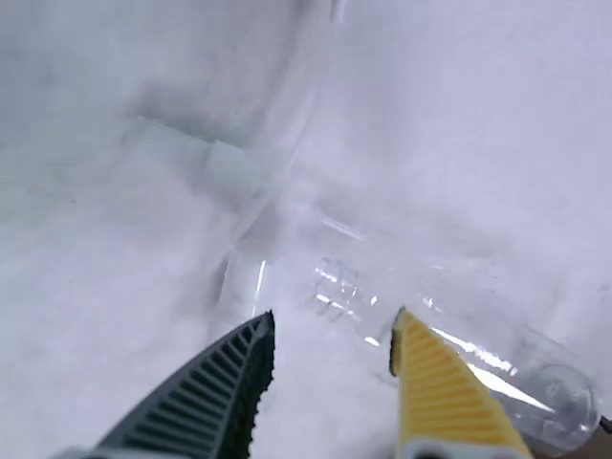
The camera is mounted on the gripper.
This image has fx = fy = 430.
the point at (285, 269) depth value: 0.170 m
the point at (535, 412) distance to camera: 0.196 m
camera proximity the point at (537, 387) vs the point at (576, 33): the point at (576, 33)
the point at (306, 250) → the point at (63, 441) length: 0.128 m
the point at (306, 250) depth estimate: 0.169 m
the point at (555, 286) depth value: 0.201 m
camera range to the point at (63, 441): 0.178 m
the point at (555, 286) to the point at (537, 387) straight line: 0.047 m
